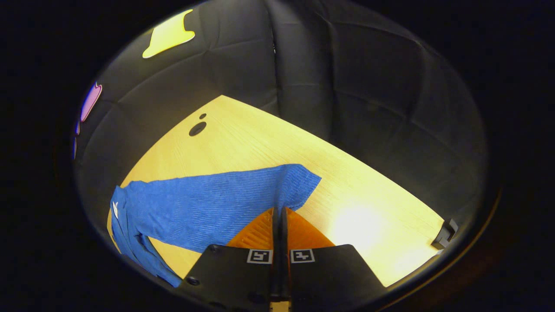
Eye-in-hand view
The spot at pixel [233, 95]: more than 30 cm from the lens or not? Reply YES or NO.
YES
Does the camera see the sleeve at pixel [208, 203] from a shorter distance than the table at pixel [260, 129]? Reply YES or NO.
YES
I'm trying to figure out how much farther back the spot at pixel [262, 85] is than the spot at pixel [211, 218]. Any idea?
36.8 cm
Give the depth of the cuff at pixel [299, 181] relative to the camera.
16.6 cm
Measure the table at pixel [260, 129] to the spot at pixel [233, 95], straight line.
33.7 cm
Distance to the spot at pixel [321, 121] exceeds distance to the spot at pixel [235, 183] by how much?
47.9 cm
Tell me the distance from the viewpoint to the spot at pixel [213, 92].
39.7 cm
